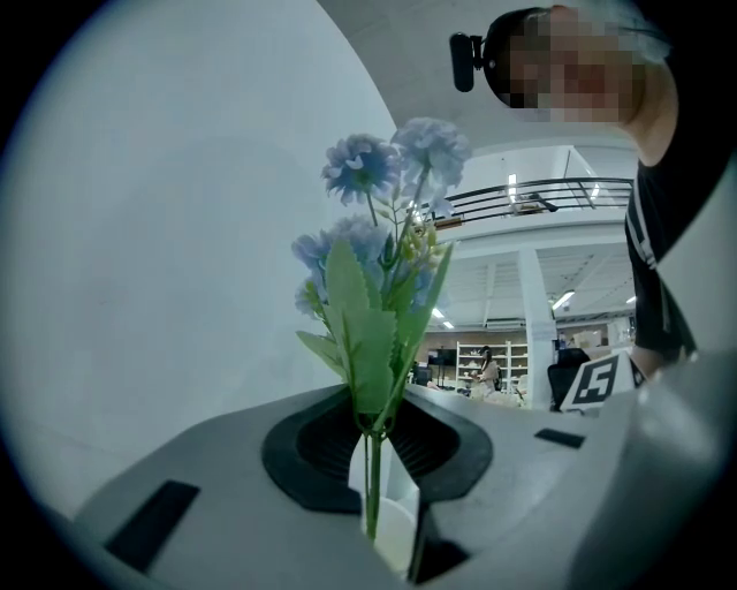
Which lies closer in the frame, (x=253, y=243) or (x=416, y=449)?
(x=416, y=449)

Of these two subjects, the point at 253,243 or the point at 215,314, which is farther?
the point at 253,243

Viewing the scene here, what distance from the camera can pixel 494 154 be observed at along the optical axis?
7.946 ft

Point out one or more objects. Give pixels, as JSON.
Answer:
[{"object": "thin green stem", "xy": [373, 484]}]

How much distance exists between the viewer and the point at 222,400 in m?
0.110

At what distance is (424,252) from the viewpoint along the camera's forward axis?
0.328 ft

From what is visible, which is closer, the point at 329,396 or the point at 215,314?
the point at 329,396

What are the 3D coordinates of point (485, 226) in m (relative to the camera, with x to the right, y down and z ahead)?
(1.602, -0.961, 2.020)

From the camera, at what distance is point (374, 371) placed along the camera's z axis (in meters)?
0.083

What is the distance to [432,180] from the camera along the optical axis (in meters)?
0.094

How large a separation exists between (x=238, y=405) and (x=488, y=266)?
310.8 centimetres

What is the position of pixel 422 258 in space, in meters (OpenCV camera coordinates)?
(0.032, -0.023, 0.100)

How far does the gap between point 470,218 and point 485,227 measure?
78.8 centimetres

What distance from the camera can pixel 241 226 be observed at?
0.139 metres

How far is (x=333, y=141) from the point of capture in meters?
0.259

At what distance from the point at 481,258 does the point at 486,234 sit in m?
0.337

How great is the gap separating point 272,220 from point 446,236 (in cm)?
259.6

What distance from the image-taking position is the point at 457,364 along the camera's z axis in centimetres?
496.6
